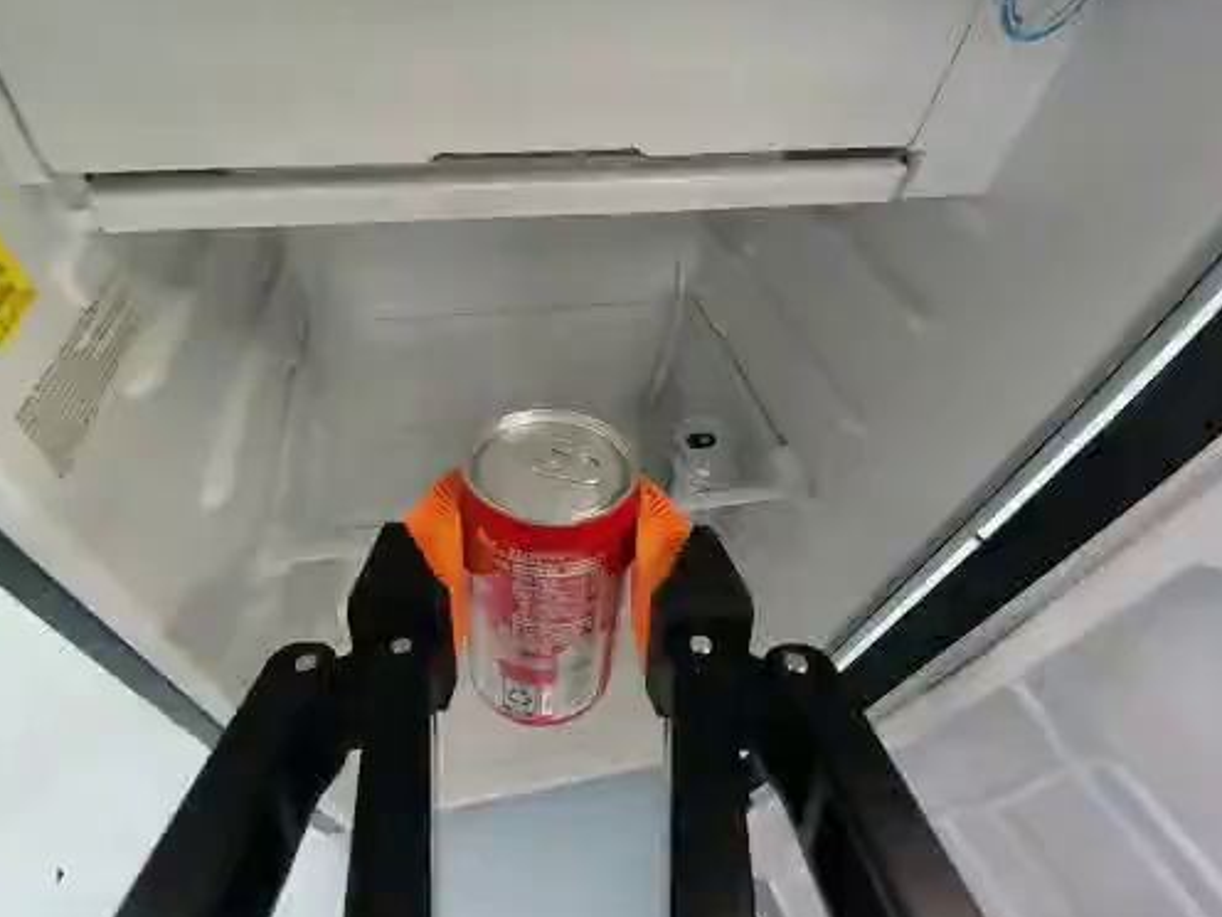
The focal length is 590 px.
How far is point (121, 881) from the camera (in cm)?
54.3
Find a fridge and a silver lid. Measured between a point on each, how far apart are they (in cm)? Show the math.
Fridge: pixel (222, 144), depth ~ 19.5 cm
Silver lid: pixel (550, 467), depth ~ 18.2 cm
Offset across the image ~ 15.3 cm
Depth offset = 19.5 - 18.2 = 1.3 cm
Straight-line distance = sqrt(offset across the image**2 + depth offset**2) = sqrt(15.3**2 + 1.3**2) = 15.4 cm
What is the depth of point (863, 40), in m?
0.210
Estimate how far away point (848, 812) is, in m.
0.094
